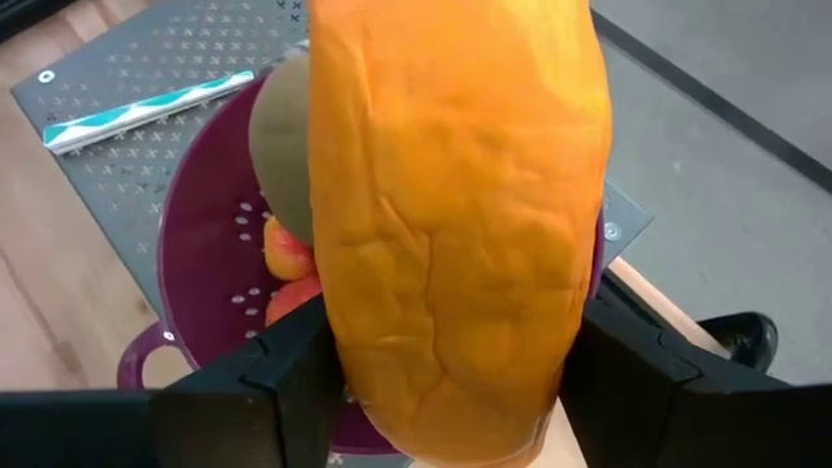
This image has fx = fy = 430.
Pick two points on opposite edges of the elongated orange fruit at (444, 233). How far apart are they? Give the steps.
Real size: about 4.8 cm
Endpoints: (315, 233), (593, 233)
Size in pixels = 593 - 315 = 278 px
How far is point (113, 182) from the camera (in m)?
0.234
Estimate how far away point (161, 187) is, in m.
0.234
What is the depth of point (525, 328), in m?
0.074
